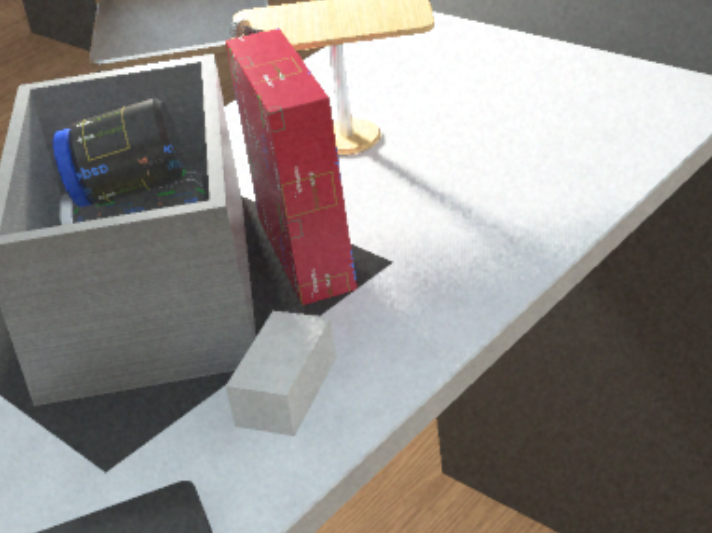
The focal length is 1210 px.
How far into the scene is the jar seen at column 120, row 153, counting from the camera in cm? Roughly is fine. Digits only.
111
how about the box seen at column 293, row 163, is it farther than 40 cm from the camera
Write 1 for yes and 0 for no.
1
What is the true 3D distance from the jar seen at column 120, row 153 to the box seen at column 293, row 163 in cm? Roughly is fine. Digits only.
17
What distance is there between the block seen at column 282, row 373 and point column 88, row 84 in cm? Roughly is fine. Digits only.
41
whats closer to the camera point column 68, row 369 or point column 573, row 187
point column 68, row 369
